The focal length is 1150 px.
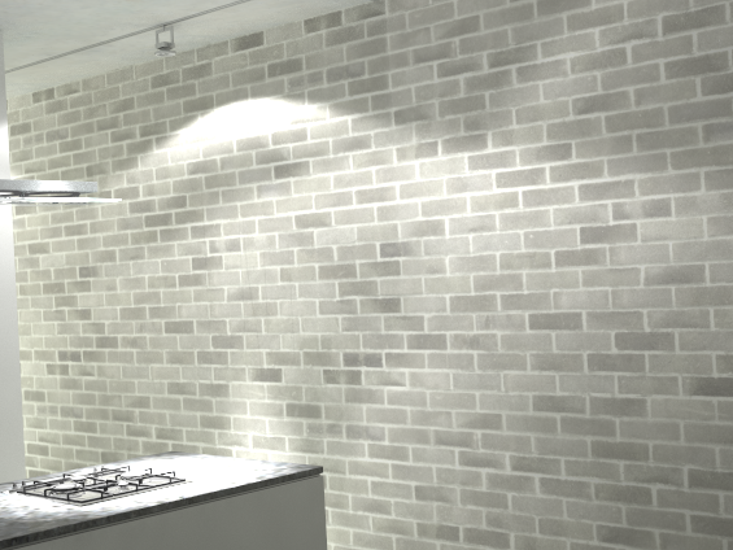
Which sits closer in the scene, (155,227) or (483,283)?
(483,283)

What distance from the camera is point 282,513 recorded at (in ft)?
13.9

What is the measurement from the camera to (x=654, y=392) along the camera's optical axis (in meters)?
4.60

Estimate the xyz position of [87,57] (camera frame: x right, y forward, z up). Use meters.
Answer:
(-1.56, 6.36, 1.22)

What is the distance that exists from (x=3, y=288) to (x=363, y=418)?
1.86 metres

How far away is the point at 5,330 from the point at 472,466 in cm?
232

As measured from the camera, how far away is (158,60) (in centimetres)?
649

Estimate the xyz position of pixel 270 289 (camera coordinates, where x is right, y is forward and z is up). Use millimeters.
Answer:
(-500, 5967, -77)

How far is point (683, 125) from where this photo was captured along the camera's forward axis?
177 inches

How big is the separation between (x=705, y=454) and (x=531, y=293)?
0.97 m

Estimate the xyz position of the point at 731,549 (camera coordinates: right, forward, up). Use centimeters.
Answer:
(137, 442, -103)

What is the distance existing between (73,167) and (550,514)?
376 centimetres

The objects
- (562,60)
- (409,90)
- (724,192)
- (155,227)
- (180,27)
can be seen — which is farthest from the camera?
(155,227)

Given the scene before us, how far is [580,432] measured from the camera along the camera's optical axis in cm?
482

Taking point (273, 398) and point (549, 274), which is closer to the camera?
point (549, 274)

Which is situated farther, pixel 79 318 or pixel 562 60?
pixel 79 318

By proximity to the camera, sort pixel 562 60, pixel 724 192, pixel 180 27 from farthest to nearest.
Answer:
pixel 180 27 → pixel 562 60 → pixel 724 192

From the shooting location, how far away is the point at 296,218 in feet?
19.1

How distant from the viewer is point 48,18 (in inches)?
212

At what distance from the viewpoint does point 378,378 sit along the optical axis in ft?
18.1

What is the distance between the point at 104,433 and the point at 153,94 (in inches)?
82.0

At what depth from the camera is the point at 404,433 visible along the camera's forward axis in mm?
5426

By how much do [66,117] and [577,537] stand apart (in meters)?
4.11
